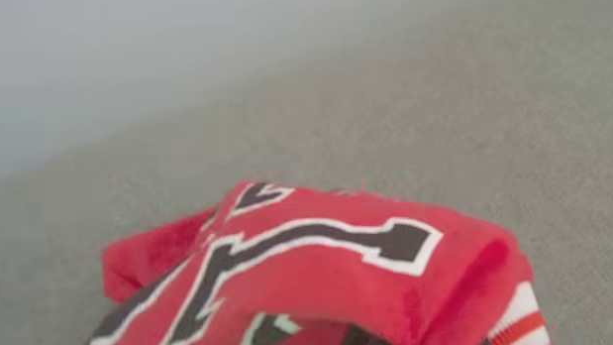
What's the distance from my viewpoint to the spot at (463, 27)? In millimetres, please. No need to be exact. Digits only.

394

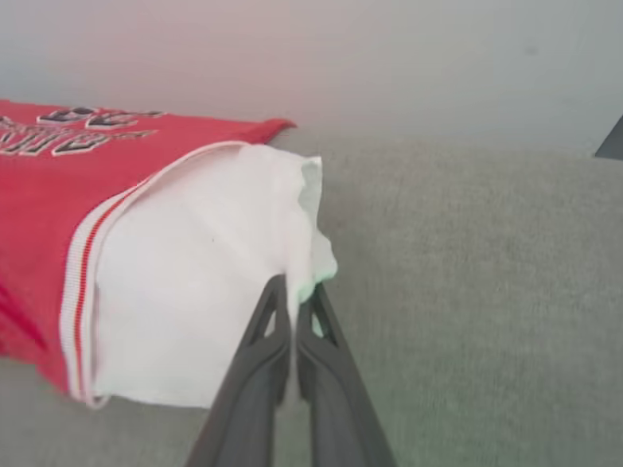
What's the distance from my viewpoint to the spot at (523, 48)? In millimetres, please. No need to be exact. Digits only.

340

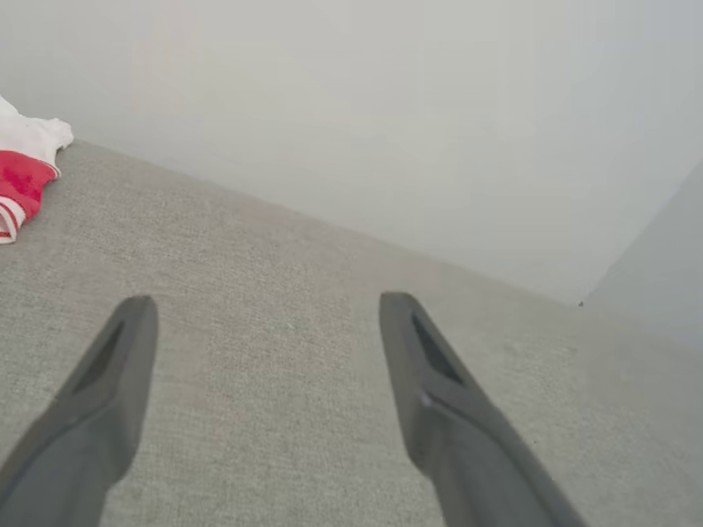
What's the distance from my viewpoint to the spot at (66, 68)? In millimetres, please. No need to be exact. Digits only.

508

